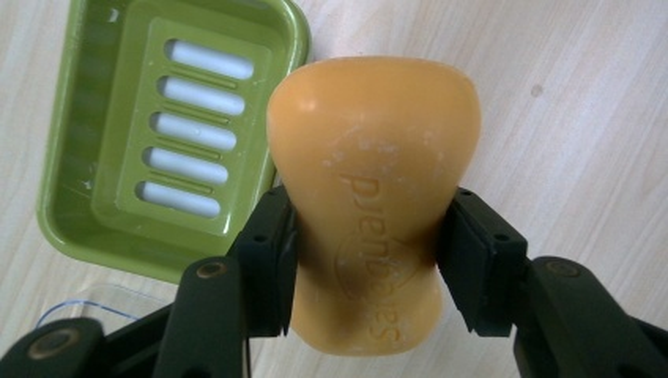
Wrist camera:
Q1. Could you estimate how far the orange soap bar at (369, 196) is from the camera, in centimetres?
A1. Around 7.1cm.

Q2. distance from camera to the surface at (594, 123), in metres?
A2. It's 0.176m away.

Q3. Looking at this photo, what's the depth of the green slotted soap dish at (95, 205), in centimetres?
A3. Roughly 16.1cm.

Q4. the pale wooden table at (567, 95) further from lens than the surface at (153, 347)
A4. Yes

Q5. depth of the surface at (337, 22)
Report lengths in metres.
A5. Roughly 0.167m from the viewpoint.

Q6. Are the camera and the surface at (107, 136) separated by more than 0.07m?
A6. Yes

